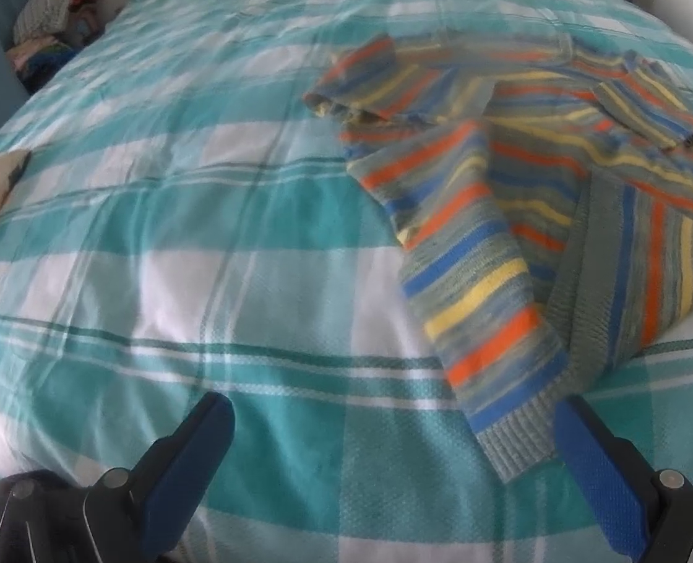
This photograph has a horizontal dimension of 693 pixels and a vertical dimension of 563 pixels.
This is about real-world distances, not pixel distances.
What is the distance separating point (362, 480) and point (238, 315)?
121 millimetres

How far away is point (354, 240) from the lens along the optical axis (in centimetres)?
24.7

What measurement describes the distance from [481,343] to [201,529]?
0.173 metres

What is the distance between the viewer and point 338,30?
44.3 cm

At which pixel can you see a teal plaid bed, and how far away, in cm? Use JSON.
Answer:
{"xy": [198, 224], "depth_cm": 28.1}

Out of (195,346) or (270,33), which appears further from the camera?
(270,33)

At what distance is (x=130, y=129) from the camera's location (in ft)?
1.326

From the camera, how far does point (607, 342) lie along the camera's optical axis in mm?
173

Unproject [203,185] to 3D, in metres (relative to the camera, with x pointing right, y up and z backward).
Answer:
(-0.123, 0.081, -0.305)

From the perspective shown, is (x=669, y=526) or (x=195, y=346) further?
(x=195, y=346)

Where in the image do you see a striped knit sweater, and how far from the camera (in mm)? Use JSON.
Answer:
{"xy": [526, 200], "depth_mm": 232}

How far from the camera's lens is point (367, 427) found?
0.179 m

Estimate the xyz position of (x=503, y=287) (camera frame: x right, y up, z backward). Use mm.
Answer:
(71, -3, -164)

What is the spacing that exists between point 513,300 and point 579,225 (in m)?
0.106

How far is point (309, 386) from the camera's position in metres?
0.196

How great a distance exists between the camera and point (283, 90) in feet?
1.232

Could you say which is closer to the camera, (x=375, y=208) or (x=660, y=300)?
(x=660, y=300)

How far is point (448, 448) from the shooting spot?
0.166 m

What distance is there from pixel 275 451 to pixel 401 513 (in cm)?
7.0
